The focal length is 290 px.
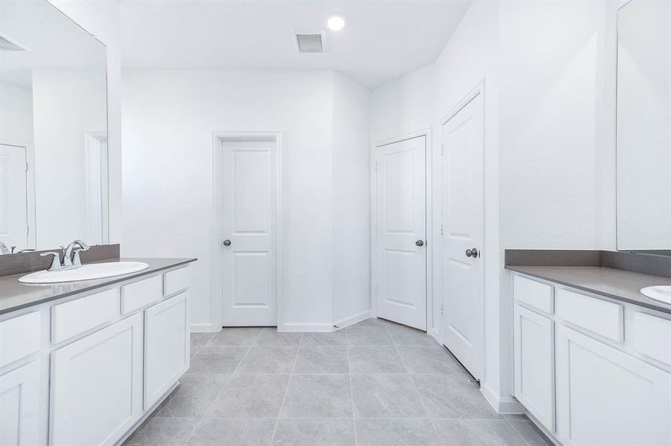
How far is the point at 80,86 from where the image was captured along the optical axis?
1796 millimetres

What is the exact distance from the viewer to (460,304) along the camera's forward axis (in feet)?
7.70

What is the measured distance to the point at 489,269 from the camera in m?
1.89

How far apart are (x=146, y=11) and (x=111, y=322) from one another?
2.33 meters

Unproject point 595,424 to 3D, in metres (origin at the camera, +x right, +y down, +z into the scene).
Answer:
(1.06, 0.82, 1.17)

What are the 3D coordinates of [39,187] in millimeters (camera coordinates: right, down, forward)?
(-1579, -188, 1529)

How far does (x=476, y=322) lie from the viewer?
81.5 inches

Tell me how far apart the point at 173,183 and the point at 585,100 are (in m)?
3.50

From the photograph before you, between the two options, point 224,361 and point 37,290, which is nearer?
point 37,290

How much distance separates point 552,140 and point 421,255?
1.65 m

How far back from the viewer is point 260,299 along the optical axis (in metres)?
3.19

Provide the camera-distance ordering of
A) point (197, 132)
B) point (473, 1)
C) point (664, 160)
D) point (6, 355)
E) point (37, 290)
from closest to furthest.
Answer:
1. point (6, 355)
2. point (37, 290)
3. point (664, 160)
4. point (473, 1)
5. point (197, 132)

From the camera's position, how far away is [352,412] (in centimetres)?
177

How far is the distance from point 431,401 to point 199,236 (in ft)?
8.53

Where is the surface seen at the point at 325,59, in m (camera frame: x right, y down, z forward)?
(-0.10, -1.65, 2.88)

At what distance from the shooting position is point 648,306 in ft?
3.16

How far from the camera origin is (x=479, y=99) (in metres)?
1.98

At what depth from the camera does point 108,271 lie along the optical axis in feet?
5.10

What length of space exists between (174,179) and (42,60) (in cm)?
157

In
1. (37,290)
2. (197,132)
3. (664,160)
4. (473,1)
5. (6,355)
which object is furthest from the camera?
(197,132)

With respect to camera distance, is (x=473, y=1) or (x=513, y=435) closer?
(x=513, y=435)

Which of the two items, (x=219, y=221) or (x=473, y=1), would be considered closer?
(x=473, y=1)

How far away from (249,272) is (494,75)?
9.24 ft
